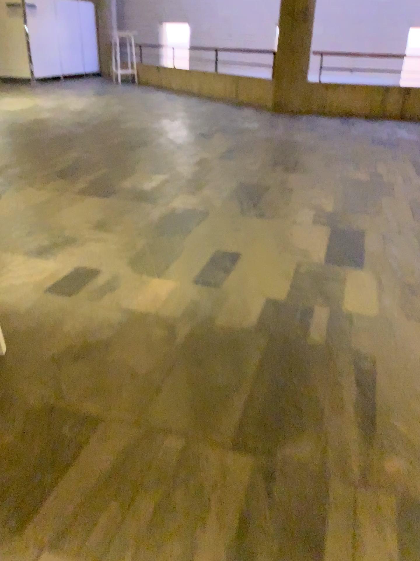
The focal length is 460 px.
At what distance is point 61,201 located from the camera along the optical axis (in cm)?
326

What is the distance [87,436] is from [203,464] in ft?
1.15

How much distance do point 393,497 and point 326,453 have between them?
200 millimetres

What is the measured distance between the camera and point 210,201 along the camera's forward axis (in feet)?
10.9

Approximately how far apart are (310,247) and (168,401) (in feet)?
4.81

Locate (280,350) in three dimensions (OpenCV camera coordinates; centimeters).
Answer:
(27, 29, 175)

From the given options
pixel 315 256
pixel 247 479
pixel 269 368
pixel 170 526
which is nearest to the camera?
pixel 170 526

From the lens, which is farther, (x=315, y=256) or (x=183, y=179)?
(x=183, y=179)

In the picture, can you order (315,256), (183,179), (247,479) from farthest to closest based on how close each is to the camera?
(183,179)
(315,256)
(247,479)

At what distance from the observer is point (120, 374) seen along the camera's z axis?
5.19 feet

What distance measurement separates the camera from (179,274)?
228cm

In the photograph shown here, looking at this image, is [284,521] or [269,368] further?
[269,368]

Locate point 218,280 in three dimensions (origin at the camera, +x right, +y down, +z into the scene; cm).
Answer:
(5, 3, 223)

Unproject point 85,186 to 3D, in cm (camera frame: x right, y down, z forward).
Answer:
(-97, -69, 362)

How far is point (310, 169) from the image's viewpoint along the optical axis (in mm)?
4188

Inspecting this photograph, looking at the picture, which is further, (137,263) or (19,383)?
(137,263)

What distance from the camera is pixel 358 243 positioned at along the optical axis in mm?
2738

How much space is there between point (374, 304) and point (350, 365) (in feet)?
1.71

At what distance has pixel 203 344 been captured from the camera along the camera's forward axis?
1.77 meters

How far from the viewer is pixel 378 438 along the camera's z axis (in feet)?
4.53

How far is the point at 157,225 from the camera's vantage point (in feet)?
9.36

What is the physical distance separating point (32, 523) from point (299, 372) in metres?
0.94

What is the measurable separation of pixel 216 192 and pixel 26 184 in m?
1.49
